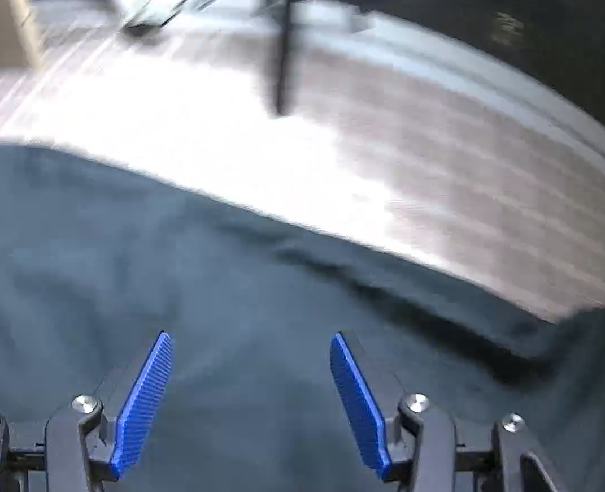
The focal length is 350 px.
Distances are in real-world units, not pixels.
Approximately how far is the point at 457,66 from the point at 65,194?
39.4 cm

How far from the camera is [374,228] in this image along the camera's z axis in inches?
8.97

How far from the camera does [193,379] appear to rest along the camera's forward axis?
7.06 inches

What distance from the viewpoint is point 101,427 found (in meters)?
0.061

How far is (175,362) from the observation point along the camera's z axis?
0.596 feet

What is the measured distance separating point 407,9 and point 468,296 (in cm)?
29.4

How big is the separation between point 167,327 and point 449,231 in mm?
197

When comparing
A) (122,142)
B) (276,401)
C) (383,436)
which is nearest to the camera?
(383,436)

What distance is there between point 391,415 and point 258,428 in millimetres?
123

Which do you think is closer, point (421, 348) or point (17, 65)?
point (421, 348)

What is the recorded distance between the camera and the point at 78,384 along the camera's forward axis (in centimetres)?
16.7

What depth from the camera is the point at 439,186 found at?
24.8 centimetres

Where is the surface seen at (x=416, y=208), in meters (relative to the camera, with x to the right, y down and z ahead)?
(0.081, -0.026, 0.237)

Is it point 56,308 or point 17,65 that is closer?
point 56,308

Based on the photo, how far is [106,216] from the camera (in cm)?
21.4

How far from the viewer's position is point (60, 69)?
0.919ft

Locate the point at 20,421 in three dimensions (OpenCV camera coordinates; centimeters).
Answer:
(-17.7, 11.6, 14.8)

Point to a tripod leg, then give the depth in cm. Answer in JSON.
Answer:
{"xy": [283, 55], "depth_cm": 25.8}
